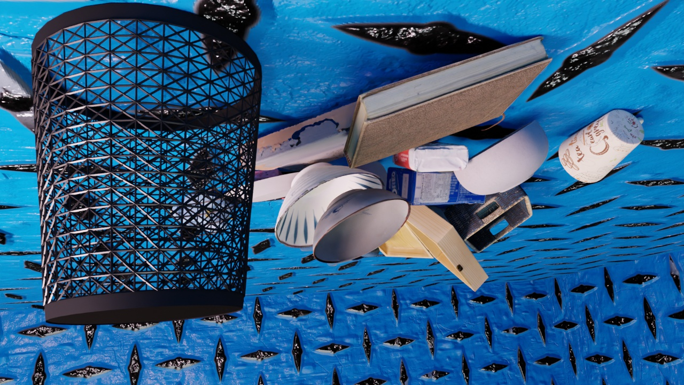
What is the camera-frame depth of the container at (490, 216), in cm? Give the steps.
Edges: (458, 233), (523, 190)
Actual size across the view ≈ 15.7 cm
Size in the image = √((523 − 458)² + (233 − 190)²) = 78 px
Focal length ≈ 490 px
Distance = focal length × actual size / size in the image = 490 × 15.7 / 78 = 98.6 cm
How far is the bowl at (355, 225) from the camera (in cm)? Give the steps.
Edges: (313, 255), (407, 201)
Actual size across the view ≈ 15.3 cm
Size in the image = √((407 − 313)² + (255 − 201)²) = 108 px
Distance = focal length × actual size / size in the image = 490 × 15.3 / 108 = 69.4 cm
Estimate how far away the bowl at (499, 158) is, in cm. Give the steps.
Edges: (462, 186), (546, 136)
Actual size across the view ≈ 14.0 cm
Size in the image = √((546 − 462)² + (186 − 136)²) = 98 px
Distance = focal length × actual size / size in the image = 490 × 14.0 / 98 = 70.0 cm
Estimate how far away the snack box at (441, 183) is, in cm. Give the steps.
Edges: (386, 187), (485, 196)
Actual size across the view ≈ 16.4 cm
Size in the image = √((485 − 386)² + (196 − 187)²) = 99 px
Distance = focal length × actual size / size in the image = 490 × 16.4 / 99 = 81.2 cm
